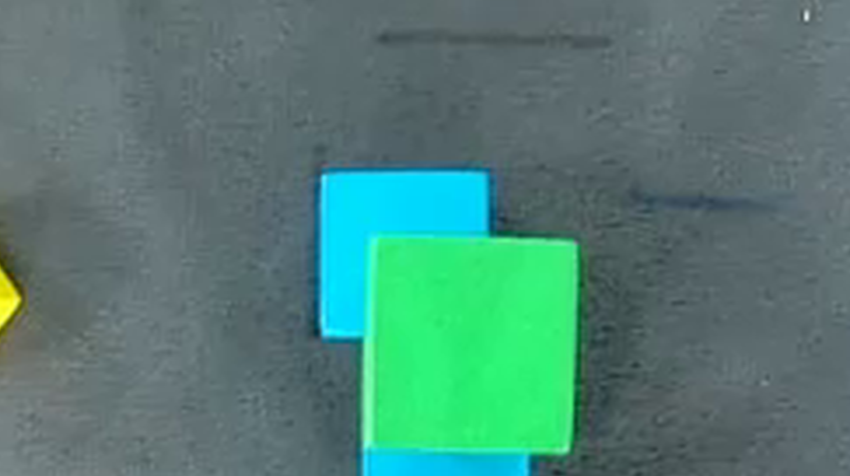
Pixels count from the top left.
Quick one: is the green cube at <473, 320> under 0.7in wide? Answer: no
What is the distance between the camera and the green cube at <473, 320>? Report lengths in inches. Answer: Looks like 4.0in.
